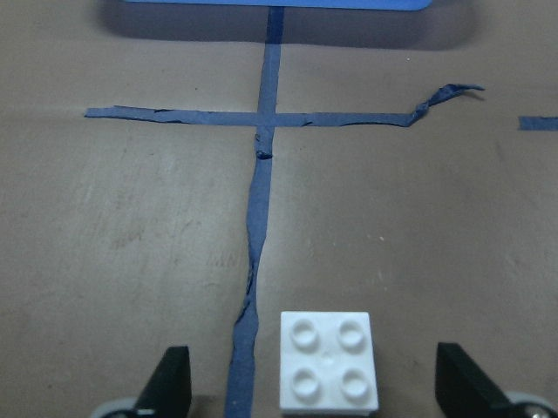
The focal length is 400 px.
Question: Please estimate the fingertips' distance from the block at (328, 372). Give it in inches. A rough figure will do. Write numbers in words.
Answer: One inch

